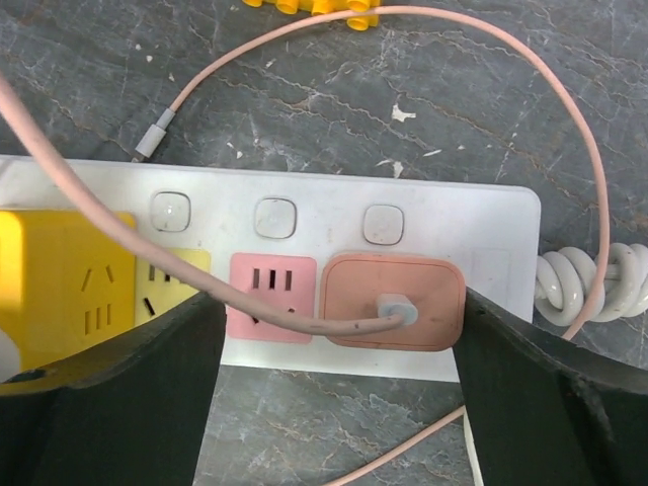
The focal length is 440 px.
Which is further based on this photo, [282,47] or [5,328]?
[282,47]

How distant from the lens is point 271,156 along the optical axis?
0.20 m

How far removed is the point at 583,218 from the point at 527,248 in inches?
2.03

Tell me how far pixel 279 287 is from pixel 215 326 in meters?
0.04

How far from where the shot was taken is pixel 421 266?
12.9cm

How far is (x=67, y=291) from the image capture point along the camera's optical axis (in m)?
0.14

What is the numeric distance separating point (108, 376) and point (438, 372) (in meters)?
0.13

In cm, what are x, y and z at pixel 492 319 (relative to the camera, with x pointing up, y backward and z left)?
(-1.9, -10.7, -4.2)

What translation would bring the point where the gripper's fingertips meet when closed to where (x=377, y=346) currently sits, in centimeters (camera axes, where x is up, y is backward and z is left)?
(-1.3, 2.1, -1.1)

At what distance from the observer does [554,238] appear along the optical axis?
0.636ft

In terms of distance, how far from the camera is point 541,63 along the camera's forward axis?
19.1 centimetres

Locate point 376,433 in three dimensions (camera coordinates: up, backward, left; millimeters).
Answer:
(-89, -201, -24)

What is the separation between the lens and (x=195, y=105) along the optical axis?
0.20 m

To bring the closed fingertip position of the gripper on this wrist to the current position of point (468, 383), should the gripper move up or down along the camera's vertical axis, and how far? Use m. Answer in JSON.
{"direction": "down", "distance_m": 0.023}

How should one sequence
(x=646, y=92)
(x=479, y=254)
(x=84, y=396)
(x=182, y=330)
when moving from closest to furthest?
(x=84, y=396), (x=182, y=330), (x=479, y=254), (x=646, y=92)

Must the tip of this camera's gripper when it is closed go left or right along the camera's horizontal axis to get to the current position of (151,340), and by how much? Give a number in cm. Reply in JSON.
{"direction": "left", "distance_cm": 4.2}

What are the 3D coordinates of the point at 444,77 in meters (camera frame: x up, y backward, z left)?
(0.075, -0.195, -0.055)

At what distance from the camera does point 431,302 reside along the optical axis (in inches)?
5.04

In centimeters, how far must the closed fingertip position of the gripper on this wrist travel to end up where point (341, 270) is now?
2.0

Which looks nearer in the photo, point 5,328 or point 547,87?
point 5,328

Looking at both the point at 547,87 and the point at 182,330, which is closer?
the point at 182,330

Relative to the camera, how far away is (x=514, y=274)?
0.16 m

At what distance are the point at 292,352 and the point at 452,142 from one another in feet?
0.38

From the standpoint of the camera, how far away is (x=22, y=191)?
17.3 centimetres

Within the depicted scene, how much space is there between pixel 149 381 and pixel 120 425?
12 millimetres

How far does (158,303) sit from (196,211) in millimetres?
39

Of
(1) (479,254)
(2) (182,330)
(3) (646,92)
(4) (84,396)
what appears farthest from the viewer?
(3) (646,92)
